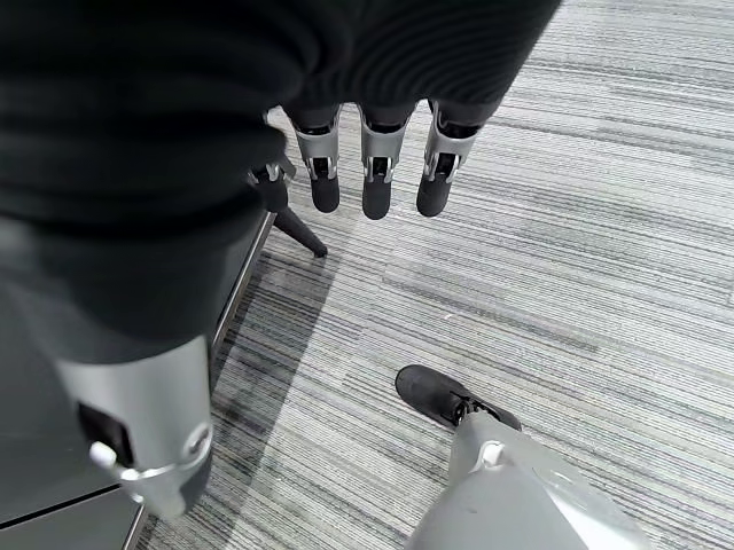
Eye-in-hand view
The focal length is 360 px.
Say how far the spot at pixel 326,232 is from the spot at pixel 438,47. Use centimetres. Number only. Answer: 60.1
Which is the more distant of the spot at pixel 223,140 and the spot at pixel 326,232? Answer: spot at pixel 326,232
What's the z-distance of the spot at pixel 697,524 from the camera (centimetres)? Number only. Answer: 43.5
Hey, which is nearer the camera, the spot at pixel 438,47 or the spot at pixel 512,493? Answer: spot at pixel 438,47
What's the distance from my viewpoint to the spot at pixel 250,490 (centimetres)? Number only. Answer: 59.9
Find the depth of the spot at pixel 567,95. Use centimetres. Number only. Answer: 59.4
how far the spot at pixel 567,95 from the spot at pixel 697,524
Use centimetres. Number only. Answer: 62.9
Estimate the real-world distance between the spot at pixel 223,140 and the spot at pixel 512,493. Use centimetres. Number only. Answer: 19.3
